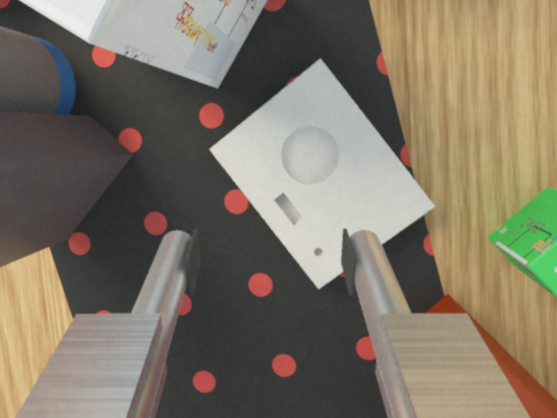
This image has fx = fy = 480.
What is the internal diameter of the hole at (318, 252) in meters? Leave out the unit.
0.004

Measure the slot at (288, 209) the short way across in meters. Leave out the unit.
0.006

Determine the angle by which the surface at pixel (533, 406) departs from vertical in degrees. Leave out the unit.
89

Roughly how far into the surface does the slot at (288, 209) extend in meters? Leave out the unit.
0.007

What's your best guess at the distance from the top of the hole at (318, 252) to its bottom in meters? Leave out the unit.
0.004

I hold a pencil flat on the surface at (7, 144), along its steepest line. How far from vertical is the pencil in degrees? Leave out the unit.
0

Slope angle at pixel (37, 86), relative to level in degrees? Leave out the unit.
90

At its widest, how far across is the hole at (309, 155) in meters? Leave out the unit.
0.029

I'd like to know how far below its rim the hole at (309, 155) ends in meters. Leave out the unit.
0.004

